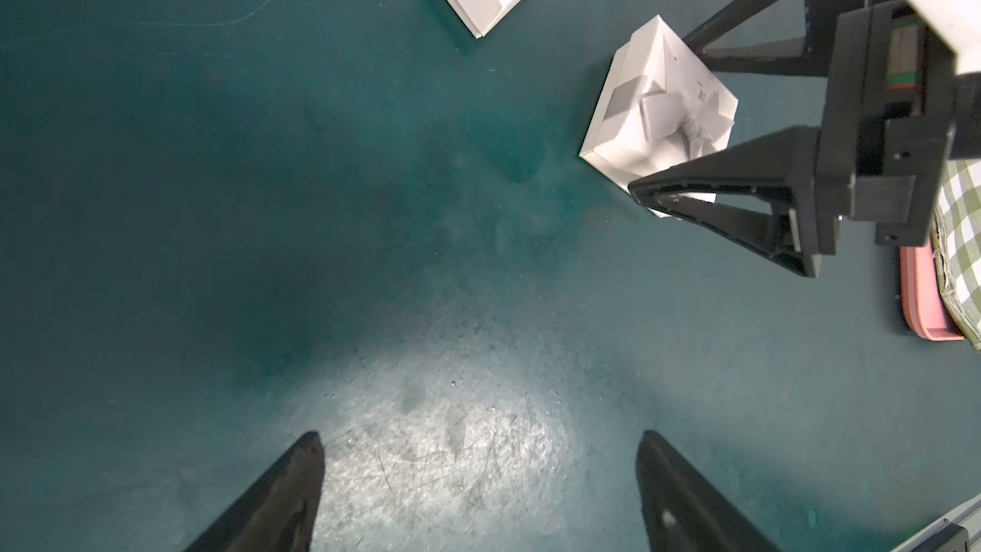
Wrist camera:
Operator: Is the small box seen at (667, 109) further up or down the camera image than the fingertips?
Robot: up
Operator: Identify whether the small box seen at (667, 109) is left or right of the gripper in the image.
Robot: right
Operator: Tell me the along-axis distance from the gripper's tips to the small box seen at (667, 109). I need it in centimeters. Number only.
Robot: 13.7
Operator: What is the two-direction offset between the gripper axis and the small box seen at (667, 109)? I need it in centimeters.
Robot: right 9.4, up 5.9
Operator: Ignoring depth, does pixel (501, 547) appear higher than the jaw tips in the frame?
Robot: no
